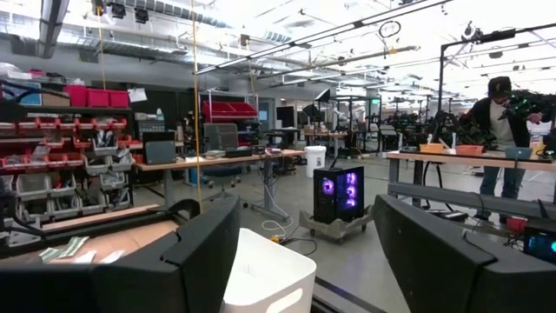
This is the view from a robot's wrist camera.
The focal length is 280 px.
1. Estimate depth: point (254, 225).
273.8 centimetres
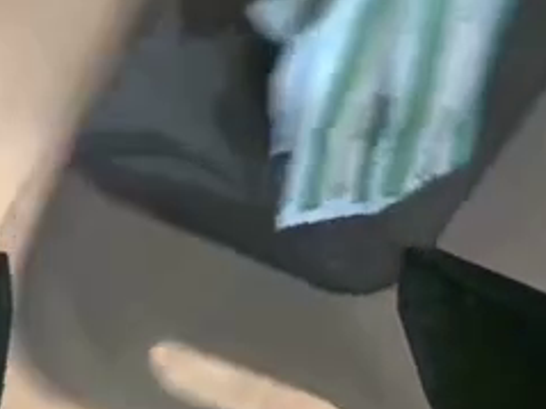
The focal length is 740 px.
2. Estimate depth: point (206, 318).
23.7 centimetres
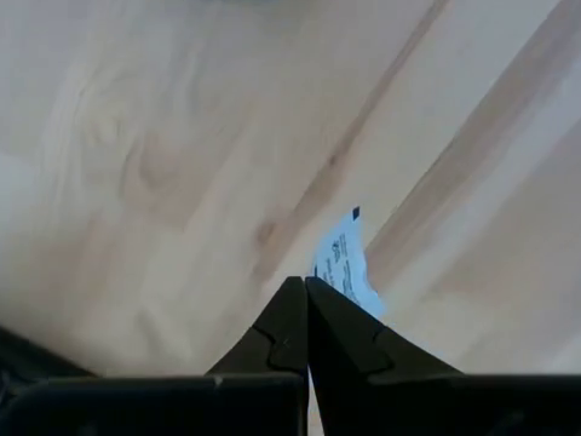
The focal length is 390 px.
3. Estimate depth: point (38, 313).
24.8 centimetres
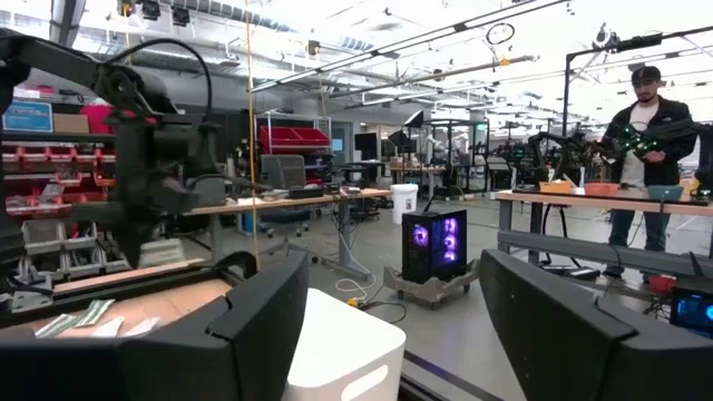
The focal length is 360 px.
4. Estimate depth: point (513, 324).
8.7 centimetres
